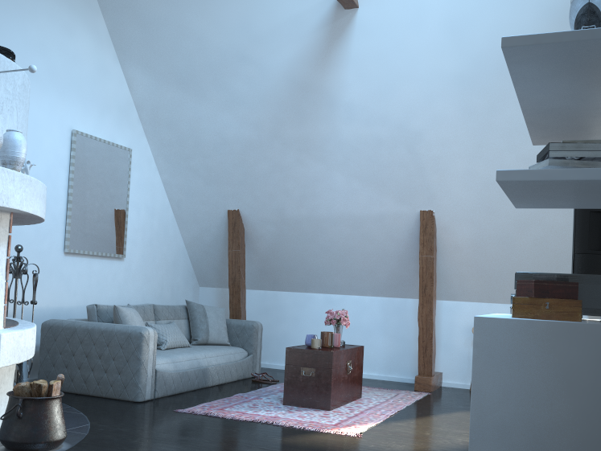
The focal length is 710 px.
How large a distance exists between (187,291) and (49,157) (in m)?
2.92

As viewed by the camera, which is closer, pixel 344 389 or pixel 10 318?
pixel 10 318

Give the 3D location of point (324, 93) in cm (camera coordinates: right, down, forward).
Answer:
(23, -128, 700)

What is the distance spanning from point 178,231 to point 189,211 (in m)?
0.36

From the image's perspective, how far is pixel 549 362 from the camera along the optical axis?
2.97 m

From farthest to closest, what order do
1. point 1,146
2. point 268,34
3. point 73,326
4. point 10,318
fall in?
point 268,34 > point 73,326 > point 10,318 > point 1,146

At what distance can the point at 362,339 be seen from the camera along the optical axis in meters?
8.33

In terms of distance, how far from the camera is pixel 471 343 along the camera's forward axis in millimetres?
7889

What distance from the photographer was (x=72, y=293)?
683 centimetres

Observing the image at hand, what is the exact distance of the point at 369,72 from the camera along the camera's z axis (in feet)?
22.1

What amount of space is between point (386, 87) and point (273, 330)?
344cm

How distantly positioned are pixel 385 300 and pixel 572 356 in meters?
5.35

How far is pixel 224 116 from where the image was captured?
296 inches

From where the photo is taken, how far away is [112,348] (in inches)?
228

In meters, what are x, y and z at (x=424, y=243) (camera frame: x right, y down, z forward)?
(1.27, 0.19, 7.44)

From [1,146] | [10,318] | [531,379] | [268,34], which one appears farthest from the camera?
[268,34]

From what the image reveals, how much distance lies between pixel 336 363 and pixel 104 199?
118 inches

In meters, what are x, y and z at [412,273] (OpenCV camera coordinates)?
(1.23, 0.54, 7.96)

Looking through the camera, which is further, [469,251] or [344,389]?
[469,251]

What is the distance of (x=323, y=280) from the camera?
27.7 ft

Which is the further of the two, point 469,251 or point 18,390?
point 469,251

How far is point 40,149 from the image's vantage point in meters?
6.41

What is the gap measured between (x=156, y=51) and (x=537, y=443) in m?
5.66
